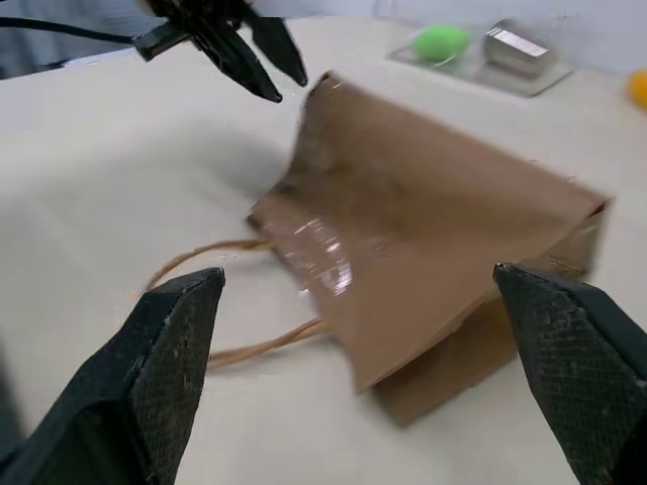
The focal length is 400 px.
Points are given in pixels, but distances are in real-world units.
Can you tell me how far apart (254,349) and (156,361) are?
157 mm

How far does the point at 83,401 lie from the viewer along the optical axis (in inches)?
2.20

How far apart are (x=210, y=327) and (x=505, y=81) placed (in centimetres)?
60.1

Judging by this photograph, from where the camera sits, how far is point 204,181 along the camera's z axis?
34.3 cm

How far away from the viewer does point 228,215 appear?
1.011 feet

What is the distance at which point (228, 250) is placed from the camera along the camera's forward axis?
27.9 cm

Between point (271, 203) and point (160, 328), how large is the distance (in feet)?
0.79

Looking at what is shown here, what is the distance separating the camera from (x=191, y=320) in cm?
7.9

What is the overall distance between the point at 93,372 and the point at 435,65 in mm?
643

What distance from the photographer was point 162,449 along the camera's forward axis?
0.07m

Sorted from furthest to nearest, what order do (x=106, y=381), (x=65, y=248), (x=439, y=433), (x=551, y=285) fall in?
(x=65, y=248), (x=439, y=433), (x=551, y=285), (x=106, y=381)

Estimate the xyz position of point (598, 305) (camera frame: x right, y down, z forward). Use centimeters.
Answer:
(5.1, 1.1, 7.1)

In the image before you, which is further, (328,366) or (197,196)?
(197,196)

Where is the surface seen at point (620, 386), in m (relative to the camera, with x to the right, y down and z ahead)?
(0.047, 0.022, 0.061)

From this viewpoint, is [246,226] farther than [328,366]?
Yes

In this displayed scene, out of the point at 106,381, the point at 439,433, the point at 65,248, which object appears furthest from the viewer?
the point at 65,248

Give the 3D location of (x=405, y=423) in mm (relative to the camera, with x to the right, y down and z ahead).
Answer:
(41, 84, 185)

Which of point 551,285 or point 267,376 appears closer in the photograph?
point 551,285

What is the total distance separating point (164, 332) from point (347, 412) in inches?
5.75

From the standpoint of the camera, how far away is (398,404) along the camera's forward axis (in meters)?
0.19

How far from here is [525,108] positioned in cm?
49.2

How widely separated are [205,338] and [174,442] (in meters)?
0.02

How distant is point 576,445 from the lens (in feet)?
0.23
